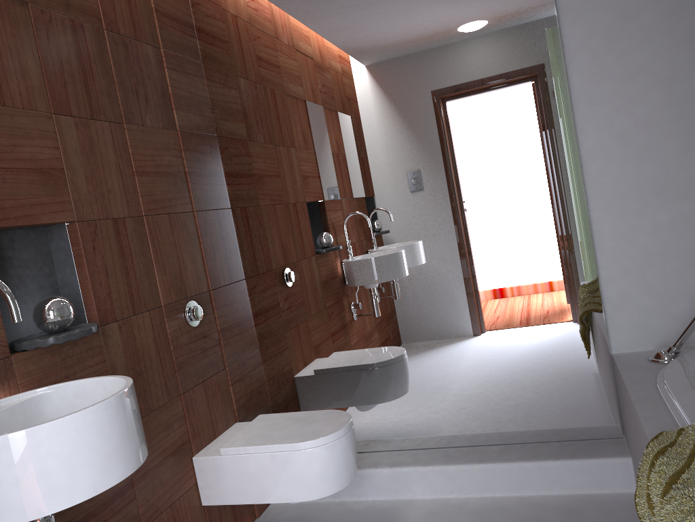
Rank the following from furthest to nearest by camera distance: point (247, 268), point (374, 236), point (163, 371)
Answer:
point (247, 268) → point (374, 236) → point (163, 371)

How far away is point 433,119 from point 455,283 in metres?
0.64

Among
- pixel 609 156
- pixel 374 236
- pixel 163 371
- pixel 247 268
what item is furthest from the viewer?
pixel 247 268

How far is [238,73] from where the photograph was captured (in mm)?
2556

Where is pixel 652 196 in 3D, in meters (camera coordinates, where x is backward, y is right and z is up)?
(-2.16, 1.10, 0.23)

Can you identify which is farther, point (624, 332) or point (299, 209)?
point (299, 209)

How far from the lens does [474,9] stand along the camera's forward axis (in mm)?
2244

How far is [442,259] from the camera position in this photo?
239 centimetres

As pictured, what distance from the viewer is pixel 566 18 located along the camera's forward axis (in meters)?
2.17

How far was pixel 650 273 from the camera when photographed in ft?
7.20

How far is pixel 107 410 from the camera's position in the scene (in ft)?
3.94

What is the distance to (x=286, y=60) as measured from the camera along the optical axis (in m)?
2.48

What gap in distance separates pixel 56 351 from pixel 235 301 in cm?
97

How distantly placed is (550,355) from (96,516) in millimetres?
1651

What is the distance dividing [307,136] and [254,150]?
25 cm

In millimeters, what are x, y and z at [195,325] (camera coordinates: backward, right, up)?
(-2239, -567, -239)

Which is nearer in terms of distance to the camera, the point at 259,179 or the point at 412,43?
the point at 412,43

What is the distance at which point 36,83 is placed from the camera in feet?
5.61

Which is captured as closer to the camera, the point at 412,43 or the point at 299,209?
the point at 412,43

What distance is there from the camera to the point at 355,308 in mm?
2529

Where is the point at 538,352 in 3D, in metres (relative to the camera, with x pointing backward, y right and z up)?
(-2.33, 0.74, -0.35)

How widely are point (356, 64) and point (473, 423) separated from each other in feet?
4.98

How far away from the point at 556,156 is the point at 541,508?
1267 mm
